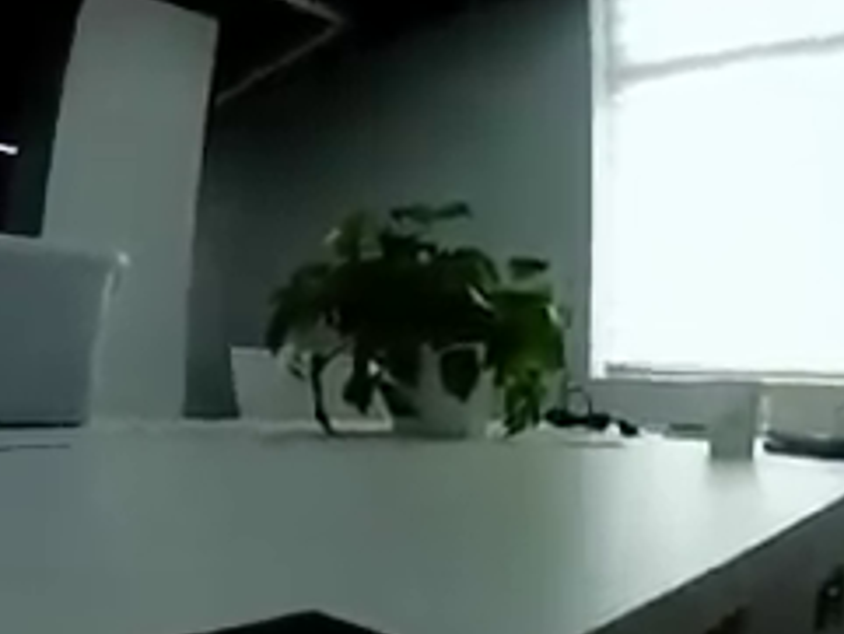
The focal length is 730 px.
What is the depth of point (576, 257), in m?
2.85
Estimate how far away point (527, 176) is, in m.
3.04
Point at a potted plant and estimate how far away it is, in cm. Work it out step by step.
Pixel: (432, 320)
Endpoints: (271, 320), (562, 320)
Span in pixels = 562 - 271 = 291 px
True span ~ 41.0 cm
Depth = focal length * true span / span in pixels = 730 * 41.0 / 291 = 102.9 cm
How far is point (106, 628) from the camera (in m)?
0.16
